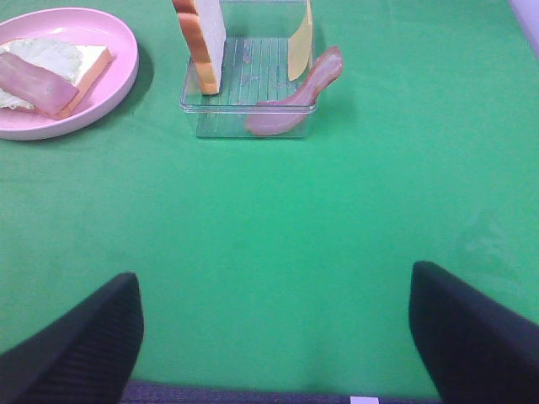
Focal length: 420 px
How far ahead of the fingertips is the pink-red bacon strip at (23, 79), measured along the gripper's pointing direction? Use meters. 0.353
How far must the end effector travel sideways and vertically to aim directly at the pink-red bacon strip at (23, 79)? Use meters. 0.246 left; 0.020 up
